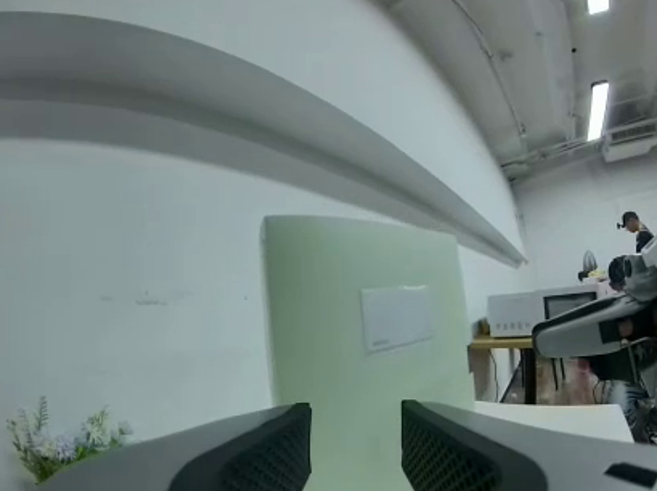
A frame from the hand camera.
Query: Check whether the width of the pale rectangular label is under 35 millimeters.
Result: no
